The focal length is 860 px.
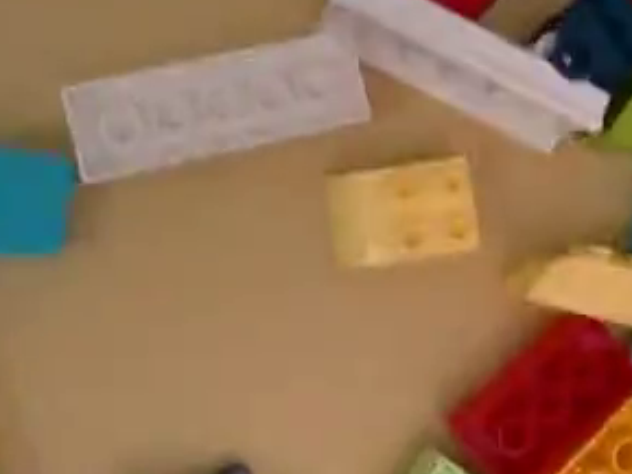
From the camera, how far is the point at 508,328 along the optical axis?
0.309 meters

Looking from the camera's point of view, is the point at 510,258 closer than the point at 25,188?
No

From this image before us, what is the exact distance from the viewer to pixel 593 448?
0.293 m

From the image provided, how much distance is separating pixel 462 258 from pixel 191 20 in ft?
0.415

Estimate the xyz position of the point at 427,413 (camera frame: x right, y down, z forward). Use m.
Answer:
(0.040, 0.063, 0.307)

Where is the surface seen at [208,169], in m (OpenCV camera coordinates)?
(-0.036, -0.024, 0.298)

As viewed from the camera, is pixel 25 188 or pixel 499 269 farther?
pixel 499 269

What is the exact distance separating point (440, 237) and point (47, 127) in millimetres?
136

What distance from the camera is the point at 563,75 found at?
27.3 centimetres

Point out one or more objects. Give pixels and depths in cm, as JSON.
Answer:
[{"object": "pale yellow block", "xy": [407, 212], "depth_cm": 28.5}, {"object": "rounded yellow block", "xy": [593, 287], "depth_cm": 27.9}]

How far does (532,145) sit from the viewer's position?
0.307 meters

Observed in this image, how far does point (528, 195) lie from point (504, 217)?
12 mm

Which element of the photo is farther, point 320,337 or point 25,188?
point 320,337

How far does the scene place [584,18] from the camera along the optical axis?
0.918 feet

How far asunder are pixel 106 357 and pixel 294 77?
0.113 metres

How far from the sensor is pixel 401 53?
29.4 centimetres

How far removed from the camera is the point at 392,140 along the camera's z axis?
0.303m

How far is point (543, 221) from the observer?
1.016ft
